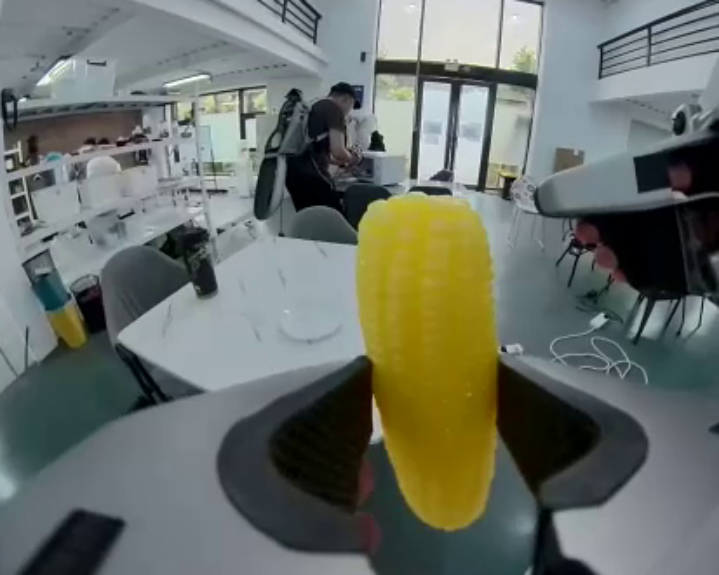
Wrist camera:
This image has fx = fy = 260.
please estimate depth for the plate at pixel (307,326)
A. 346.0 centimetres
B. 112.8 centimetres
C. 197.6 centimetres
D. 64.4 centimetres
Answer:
D. 64.4 centimetres
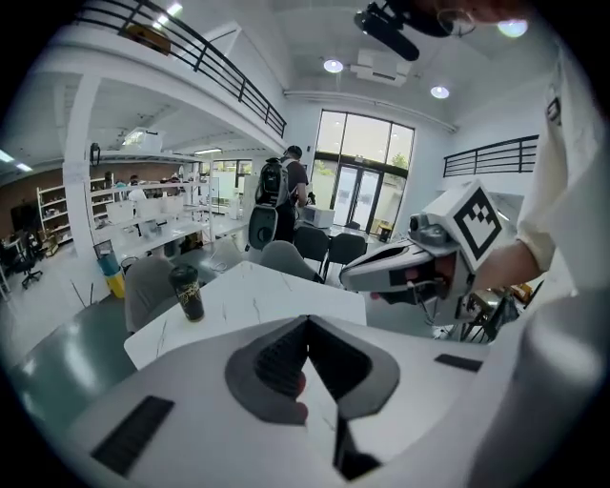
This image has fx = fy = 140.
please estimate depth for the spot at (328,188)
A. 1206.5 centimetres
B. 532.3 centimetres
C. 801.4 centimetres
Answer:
B. 532.3 centimetres
